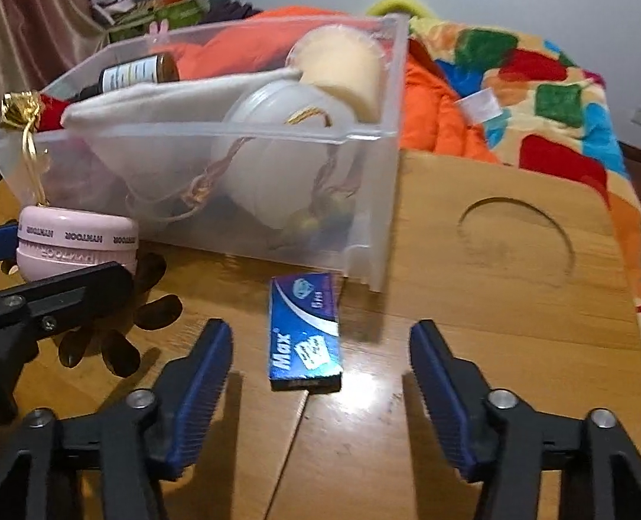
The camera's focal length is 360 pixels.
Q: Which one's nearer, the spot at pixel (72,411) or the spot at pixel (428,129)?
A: The spot at pixel (72,411)
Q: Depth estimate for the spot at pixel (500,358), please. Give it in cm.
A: Approximately 13.7 centimeters
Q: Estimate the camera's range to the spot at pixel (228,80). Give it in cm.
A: Approximately 13.7 centimeters
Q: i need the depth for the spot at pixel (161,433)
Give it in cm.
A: Approximately 6.7 centimeters
